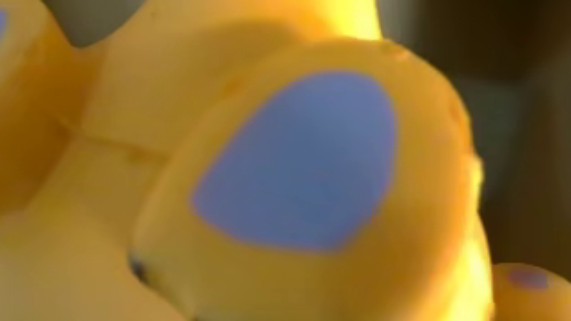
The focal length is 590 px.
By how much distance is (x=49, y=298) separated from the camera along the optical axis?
59mm

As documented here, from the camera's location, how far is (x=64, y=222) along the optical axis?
0.203 ft

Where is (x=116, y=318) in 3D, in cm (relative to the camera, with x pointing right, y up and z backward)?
(-1.6, -1.5, -5.7)

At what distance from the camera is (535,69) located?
188 mm

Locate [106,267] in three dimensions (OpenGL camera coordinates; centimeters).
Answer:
(-1.8, -1.1, -5.9)

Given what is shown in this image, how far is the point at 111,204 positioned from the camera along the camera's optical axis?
6.2 cm

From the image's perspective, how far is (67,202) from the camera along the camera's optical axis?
0.207 ft

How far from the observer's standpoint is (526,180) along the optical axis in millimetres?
191

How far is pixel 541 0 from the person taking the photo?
0.18m

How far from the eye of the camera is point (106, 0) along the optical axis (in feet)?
0.65

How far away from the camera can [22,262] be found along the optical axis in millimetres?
61
